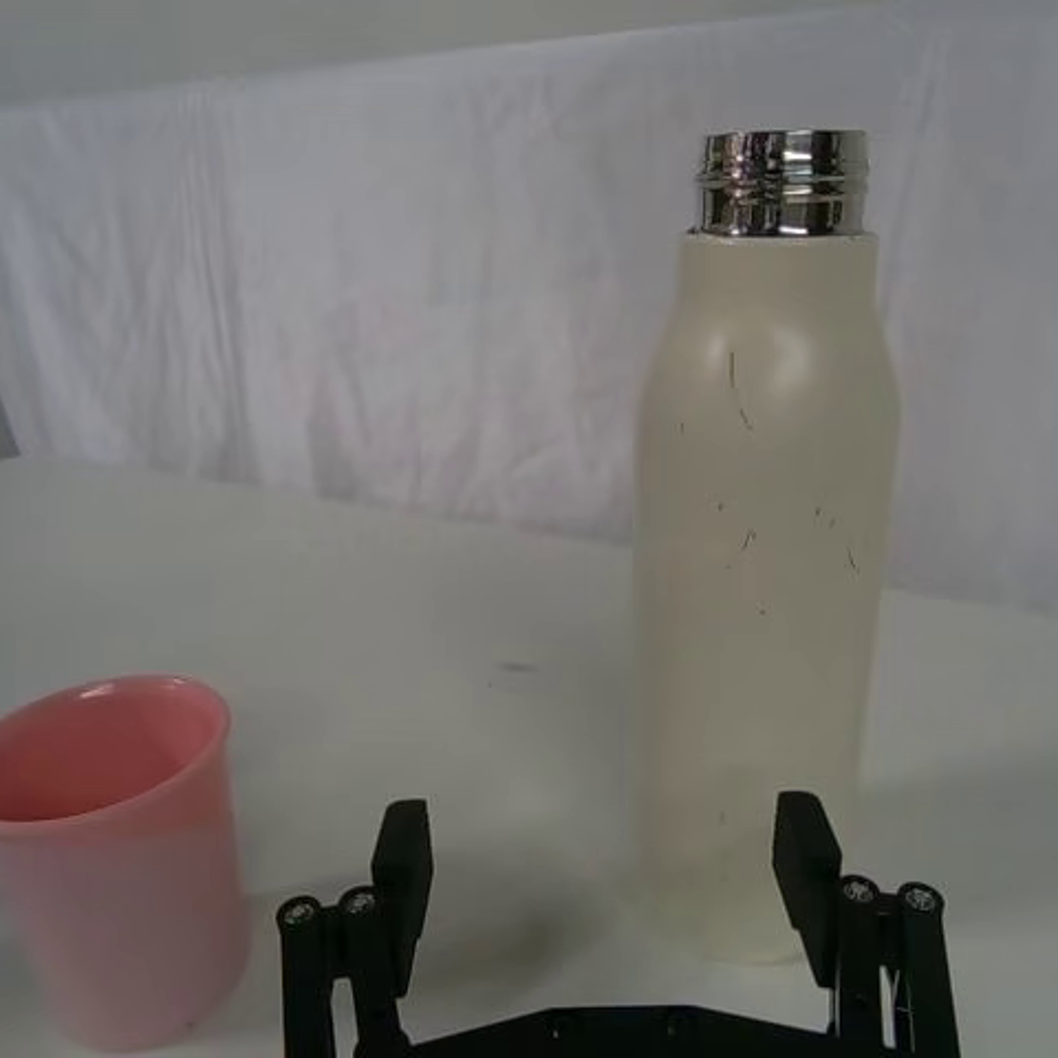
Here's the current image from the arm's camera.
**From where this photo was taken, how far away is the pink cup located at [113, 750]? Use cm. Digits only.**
25.5

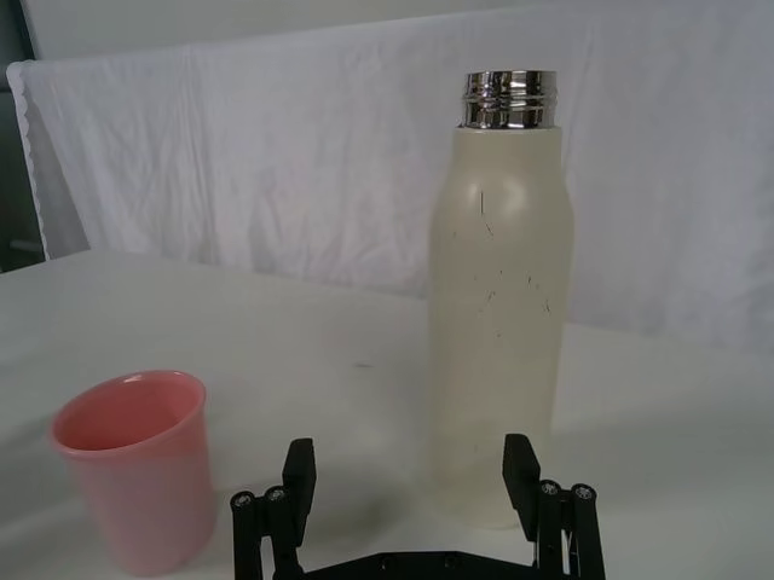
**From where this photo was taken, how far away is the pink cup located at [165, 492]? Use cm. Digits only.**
21.6

